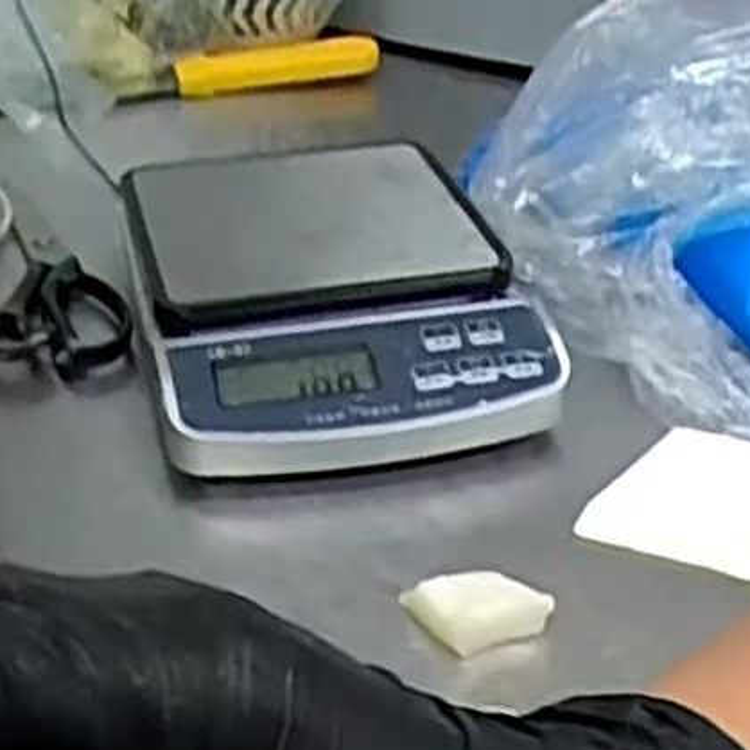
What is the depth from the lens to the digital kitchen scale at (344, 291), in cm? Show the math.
Edge pixels: (144, 341), (564, 341)
True size across the view ≈ 18.2 cm
Size in pixels = 564 - 144 = 420 px
Focal length ≈ 1360 px
Depth = focal length · true size / size in pixels = 1360 · 18.2 / 420 = 58.9 cm
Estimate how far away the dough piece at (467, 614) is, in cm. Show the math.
Edge pixels: (428, 633), (550, 594)
True size across the view ≈ 4.3 cm
Size in pixels = √((550 - 428)² + (633 - 594)²) = 128 px
Depth = focal length · true size / size in pixels = 1360 · 4.3 / 128 = 45.7 cm
